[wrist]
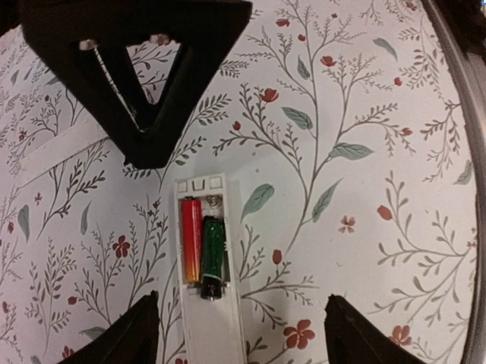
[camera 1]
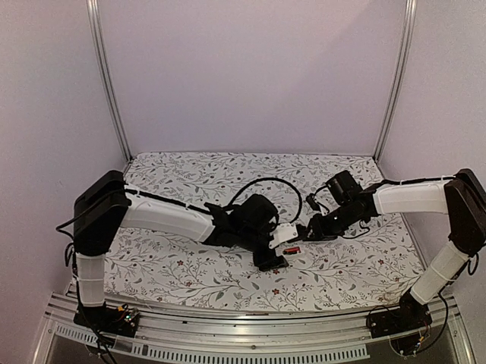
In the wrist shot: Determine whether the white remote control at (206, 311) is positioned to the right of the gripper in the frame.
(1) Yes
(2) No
(2)

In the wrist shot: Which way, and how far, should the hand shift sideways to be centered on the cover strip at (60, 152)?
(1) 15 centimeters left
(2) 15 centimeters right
(1)

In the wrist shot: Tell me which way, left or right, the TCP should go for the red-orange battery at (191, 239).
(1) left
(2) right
(1)

